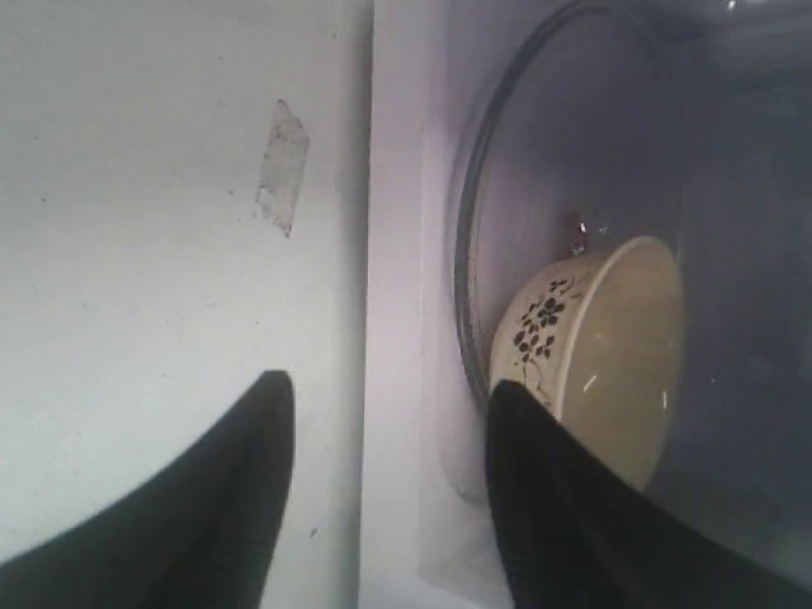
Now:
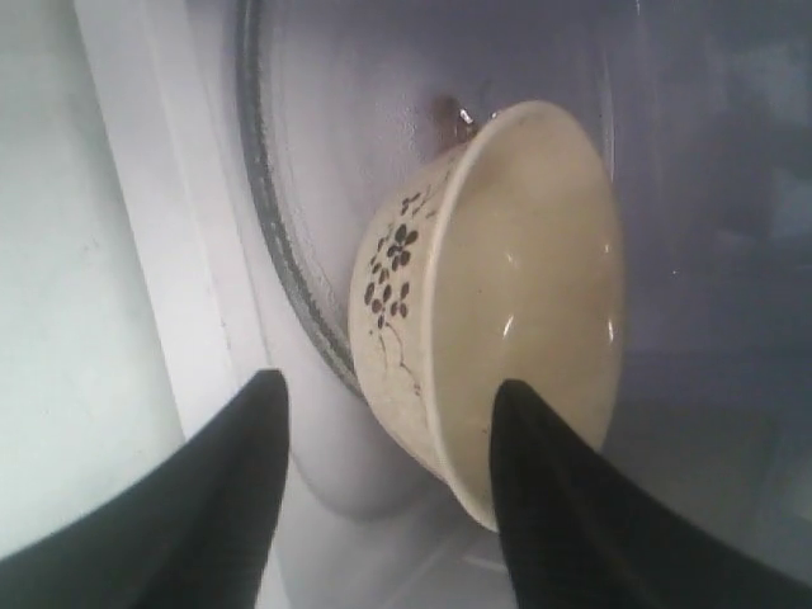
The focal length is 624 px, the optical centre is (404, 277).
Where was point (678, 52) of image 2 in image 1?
[763, 202]
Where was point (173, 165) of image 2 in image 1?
[416, 231]
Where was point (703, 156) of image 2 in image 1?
[770, 289]
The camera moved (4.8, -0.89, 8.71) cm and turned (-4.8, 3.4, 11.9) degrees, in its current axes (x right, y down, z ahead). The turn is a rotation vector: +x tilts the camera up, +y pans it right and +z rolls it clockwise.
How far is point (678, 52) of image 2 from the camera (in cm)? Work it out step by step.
In image 1: (763, 202)
Lens distortion: small
With the camera's turn undone = (763, 202) rotated by (4.8, -3.4, -11.9) degrees = (694, 84)
Parallax in y = 84 - 52 = 32 px
Pixels from centre = 84 - 277 = -193 px
Depth = (focal length × move down - pixels from centre × move ahead) / parallax = (624 × (-0.89) - (-193) × 8.71) / 32 = (-555.36 - (-1681.03)) / 32 = 1125.67 / 32 = 35.2 cm
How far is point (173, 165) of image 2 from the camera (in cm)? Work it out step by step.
In image 1: (416, 231)
Lens distortion: small
With the camera's turn undone = (416, 231) rotated by (4.8, -3.4, -11.9) degrees = (364, 181)
Parallax in x = 364 - 173 = 191 px
Pixels from centre = 364 - 404 = -40 px
Depth = (focal length × move right - pixels from centre × move ahead) / parallax = (624 × 4.8 - (-40) × 8.71) / 191 = (2995.2 - (-348.4)) / 191 = 3343.6 / 191 = 17.5 cm
